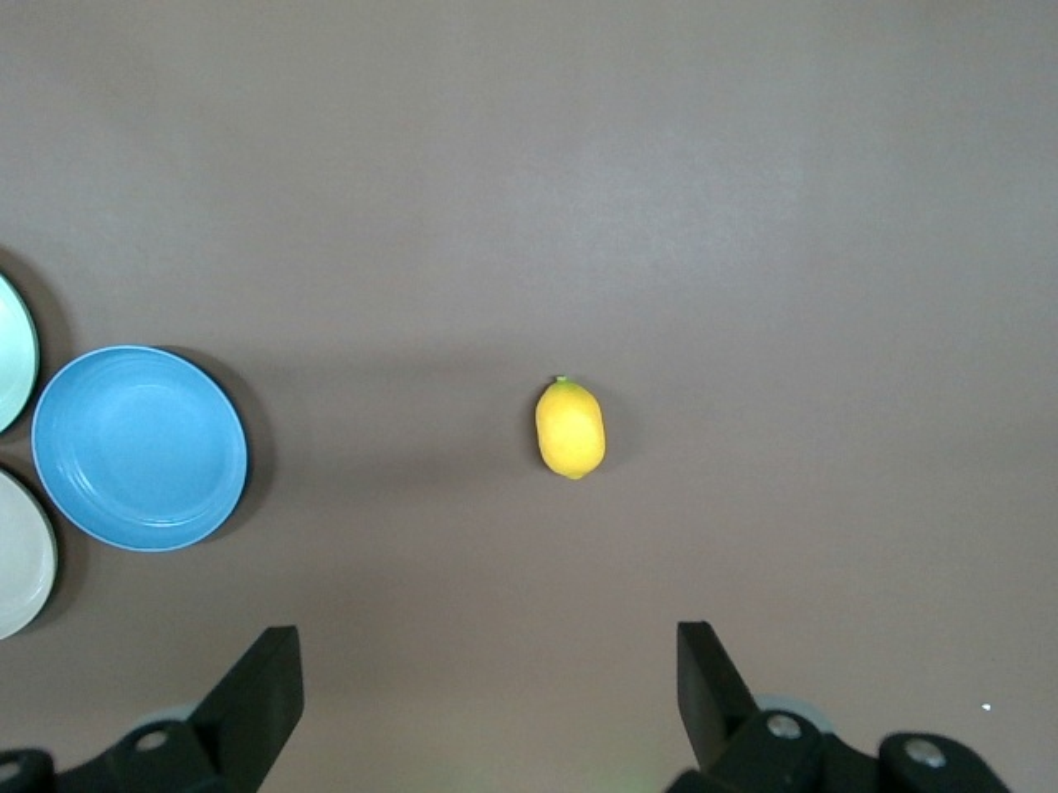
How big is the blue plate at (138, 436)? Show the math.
Physical span: about 19.3 cm
Opposite edges: (33, 449), (247, 449)
Span in the image = 247 - 33 = 214 px
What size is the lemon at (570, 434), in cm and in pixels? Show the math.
Physical span: about 9.1 cm
Opposite edges: (563, 376), (576, 478)
Span in the image = sqrt((576 - 563)^2 + (478 - 376)^2) = 103 px
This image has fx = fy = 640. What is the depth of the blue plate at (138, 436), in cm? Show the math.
Distance = focal length * physical span / span in the image = 640 * 19.3 / 214 = 57.7 cm
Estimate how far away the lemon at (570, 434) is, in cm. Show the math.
Distance = focal length * physical span / span in the image = 640 * 9.1 / 103 = 56.5 cm
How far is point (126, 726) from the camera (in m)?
0.664
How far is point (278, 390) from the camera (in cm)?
60.0
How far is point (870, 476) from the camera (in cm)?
61.5
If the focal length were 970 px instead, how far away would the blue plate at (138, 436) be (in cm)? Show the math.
Distance = focal length * physical span / span in the image = 970 * 19.3 / 214 = 87.5 cm
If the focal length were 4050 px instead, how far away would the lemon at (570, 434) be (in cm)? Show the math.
Distance = focal length * physical span / span in the image = 4050 * 9.1 / 103 = 357.8 cm
